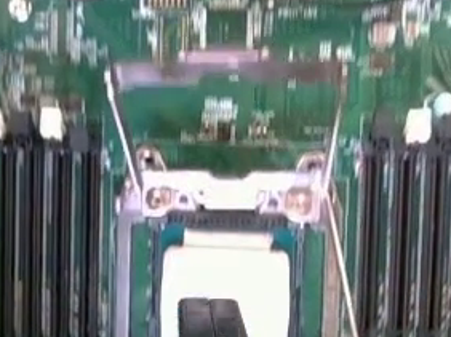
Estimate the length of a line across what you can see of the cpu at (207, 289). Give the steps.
Actual size ≈ 4.3 cm
Opposite edges: (160, 288), (289, 293)
Size in pixels = √((289 − 160)² + (293 − 288)²) = 129 px
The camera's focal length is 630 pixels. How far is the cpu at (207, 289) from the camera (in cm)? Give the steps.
Depth = focal length × actual size / size in pixels = 630 × 4.3 / 129 = 21.0 cm
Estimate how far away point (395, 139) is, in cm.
19.7
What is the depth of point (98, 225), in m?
0.221
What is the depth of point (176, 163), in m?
0.218
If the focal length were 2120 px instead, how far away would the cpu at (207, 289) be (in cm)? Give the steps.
Depth = focal length × actual size / size in pixels = 2120 × 4.3 / 129 = 70.7 cm
